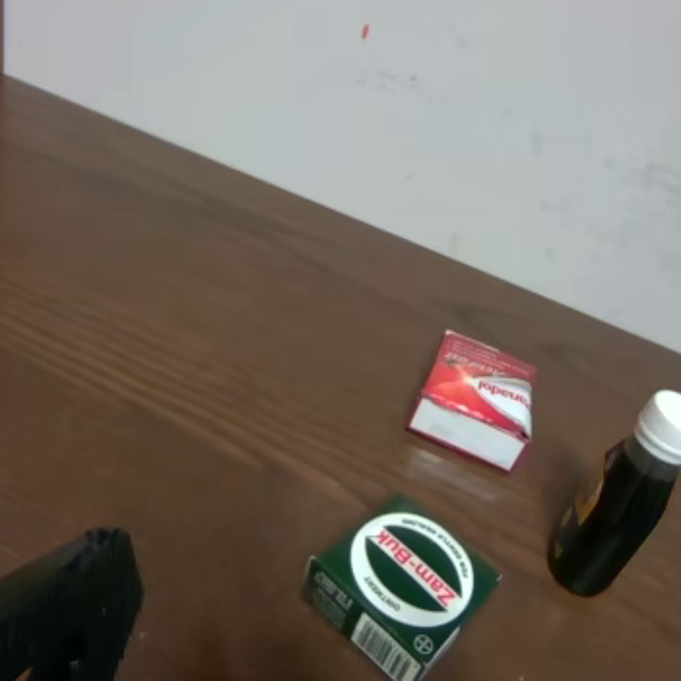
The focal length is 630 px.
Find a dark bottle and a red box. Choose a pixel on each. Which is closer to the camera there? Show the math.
Dark bottle: at (614, 515), depth: about 29.8 cm
Red box: at (476, 406), depth: about 37.0 cm
Depths: 29.8 < 37.0
Closer to the camera: dark bottle
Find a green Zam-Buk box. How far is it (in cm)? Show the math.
Location: (398, 584)
Edges: (348, 536), (455, 635)
Size in pixels = sqrt((455 - 348)^2 + (635 - 536)^2) = 146 px
Real size: about 5.9 cm
Distance = focal length * real size / size in pixels = 630 * 5.9 / 146 = 25.5 cm
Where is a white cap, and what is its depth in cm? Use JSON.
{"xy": [674, 420], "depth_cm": 27.7}
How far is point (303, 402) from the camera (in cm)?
37.5
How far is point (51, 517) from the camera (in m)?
0.262
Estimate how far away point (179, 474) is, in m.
0.302
